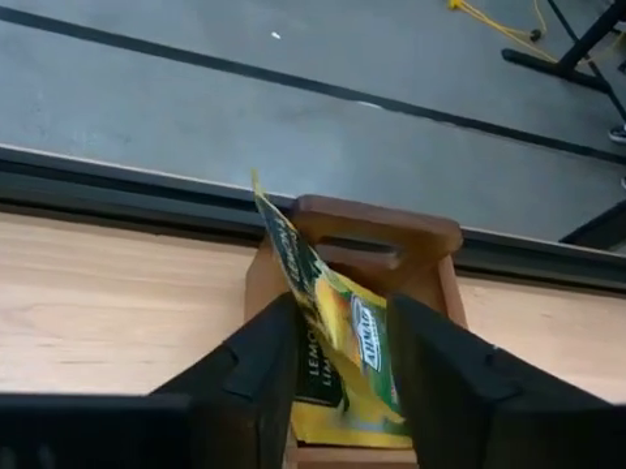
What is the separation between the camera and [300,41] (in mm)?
1667

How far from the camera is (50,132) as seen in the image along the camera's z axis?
1.076 metres

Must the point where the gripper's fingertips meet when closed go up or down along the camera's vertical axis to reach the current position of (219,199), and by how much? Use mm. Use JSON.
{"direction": "up", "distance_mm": 36}

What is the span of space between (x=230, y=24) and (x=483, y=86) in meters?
1.174

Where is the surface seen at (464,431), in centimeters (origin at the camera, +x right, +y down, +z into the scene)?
(2.4, 3.1, 6.6)

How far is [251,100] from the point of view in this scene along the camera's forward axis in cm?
139.7

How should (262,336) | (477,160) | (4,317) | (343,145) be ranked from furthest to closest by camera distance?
1. (477,160)
2. (343,145)
3. (4,317)
4. (262,336)

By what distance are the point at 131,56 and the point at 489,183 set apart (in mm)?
1336

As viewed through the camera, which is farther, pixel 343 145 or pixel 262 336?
pixel 343 145

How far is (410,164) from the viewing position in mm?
1519

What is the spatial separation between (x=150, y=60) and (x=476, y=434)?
150.2 cm

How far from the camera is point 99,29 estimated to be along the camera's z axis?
132.7cm

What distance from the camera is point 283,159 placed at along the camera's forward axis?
51.78 inches

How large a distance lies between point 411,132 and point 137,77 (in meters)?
0.979

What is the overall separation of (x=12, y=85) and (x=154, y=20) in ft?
1.773

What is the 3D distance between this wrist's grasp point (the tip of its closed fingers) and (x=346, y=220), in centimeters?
5.1

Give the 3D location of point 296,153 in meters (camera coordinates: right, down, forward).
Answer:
(-0.054, -0.259, 1.351)

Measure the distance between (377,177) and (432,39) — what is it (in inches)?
40.31

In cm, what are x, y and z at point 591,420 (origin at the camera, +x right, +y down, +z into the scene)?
(2.8, 1.9, 4.3)

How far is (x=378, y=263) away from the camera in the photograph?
0.179m

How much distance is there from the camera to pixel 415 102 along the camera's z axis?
1.727 m

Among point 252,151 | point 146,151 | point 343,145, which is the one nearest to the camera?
point 146,151

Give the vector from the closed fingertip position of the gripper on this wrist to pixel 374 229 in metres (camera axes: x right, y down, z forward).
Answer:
(0.019, -0.022, 0.050)

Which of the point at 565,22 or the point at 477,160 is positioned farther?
the point at 565,22

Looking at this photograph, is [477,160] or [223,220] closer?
[223,220]

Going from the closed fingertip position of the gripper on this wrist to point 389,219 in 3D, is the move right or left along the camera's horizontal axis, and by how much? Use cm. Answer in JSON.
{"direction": "right", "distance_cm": 2.4}

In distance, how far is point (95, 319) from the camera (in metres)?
0.164
